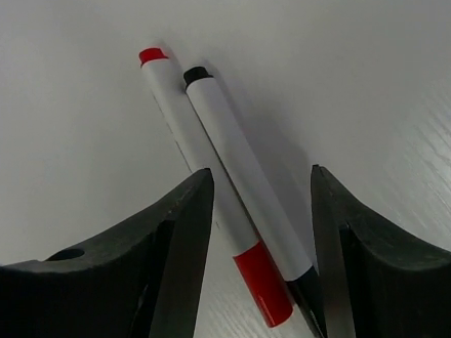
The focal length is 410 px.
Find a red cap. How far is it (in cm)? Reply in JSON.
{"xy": [260, 276], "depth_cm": 15.3}
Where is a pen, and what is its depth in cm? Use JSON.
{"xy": [163, 76], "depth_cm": 16.7}
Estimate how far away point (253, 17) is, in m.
0.17
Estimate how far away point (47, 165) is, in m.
0.18
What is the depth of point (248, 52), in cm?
16.5
